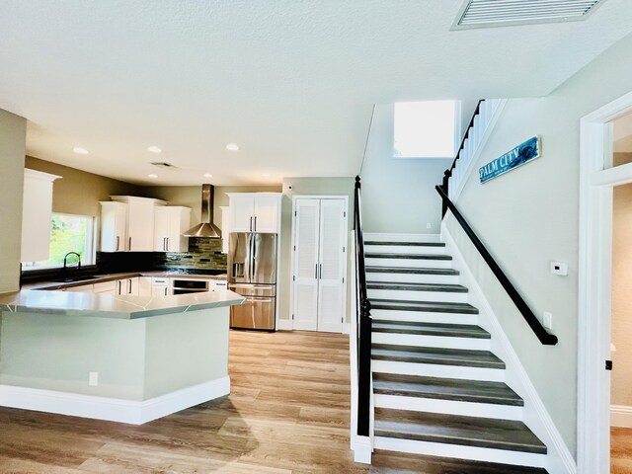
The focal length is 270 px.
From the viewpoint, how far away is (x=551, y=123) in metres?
1.93

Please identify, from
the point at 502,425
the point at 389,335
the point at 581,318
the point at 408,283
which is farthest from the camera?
the point at 408,283

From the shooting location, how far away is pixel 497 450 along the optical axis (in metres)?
1.90

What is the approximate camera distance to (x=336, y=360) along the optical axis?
356 centimetres

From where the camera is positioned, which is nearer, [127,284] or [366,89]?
[366,89]

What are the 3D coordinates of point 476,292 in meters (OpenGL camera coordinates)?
(1.77, -0.62, -2.95)

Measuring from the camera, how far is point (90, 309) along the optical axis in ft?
6.85

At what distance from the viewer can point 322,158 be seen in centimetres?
368

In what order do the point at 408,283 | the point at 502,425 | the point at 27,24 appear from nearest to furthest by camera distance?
the point at 27,24
the point at 502,425
the point at 408,283

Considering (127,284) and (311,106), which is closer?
(311,106)

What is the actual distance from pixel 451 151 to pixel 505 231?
3020mm

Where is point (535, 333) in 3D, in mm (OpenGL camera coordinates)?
(1562, -685, -1901)

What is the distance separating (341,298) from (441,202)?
8.24 ft

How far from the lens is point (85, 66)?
1725mm

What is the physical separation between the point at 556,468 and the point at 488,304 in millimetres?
1281

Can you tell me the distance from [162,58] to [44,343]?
105 inches

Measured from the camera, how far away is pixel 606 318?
1568 millimetres

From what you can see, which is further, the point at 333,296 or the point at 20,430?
the point at 333,296

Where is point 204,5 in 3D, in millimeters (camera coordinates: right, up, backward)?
(-521, 1087, -1255)

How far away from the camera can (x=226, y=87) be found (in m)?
1.95

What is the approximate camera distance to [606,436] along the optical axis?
1581 mm

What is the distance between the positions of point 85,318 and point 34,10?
2178 millimetres

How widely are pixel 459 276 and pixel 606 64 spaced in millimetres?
2402
